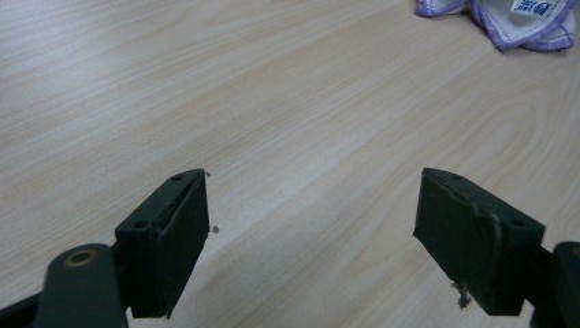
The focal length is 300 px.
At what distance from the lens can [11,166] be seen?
0.131m

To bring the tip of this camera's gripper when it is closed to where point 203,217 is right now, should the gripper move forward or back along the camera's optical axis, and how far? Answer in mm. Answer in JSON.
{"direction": "back", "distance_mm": 20}

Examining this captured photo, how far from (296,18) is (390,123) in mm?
110

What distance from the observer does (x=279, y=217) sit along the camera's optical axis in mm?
134

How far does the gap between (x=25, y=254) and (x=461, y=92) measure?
0.811ft

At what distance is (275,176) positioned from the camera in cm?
14.5

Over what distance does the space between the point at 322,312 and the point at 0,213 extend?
0.444 feet

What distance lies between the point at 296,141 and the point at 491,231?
0.106 metres

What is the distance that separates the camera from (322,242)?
131 millimetres

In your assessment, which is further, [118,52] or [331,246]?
[118,52]

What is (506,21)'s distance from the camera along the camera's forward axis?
233 mm

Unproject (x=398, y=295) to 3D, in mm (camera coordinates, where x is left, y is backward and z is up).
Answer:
(-45, -122, -55)

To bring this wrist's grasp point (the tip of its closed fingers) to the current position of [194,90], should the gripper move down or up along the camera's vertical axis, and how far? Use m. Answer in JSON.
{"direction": "up", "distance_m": 0.049}

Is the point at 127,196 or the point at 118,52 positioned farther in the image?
the point at 118,52

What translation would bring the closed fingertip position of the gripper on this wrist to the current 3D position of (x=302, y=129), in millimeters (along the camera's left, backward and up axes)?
(2, -50, 27)

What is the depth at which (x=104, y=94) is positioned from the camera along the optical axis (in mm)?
159

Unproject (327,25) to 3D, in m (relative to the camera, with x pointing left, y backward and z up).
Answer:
(-0.028, -0.220, 0.104)

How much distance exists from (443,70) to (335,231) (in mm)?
150

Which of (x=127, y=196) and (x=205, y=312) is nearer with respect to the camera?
(x=205, y=312)

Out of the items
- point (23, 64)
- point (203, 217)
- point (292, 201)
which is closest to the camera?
point (203, 217)

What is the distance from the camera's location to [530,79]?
0.215 meters

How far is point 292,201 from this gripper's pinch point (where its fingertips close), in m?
0.029

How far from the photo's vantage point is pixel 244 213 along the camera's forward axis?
0.437 ft

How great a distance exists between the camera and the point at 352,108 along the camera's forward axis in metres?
0.177

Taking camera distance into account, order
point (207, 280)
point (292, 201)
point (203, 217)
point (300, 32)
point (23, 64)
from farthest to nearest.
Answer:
point (300, 32) > point (23, 64) > point (292, 201) > point (207, 280) > point (203, 217)

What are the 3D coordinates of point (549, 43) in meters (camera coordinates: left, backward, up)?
(-0.203, -0.231, 0.095)

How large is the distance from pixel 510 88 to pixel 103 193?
259 mm
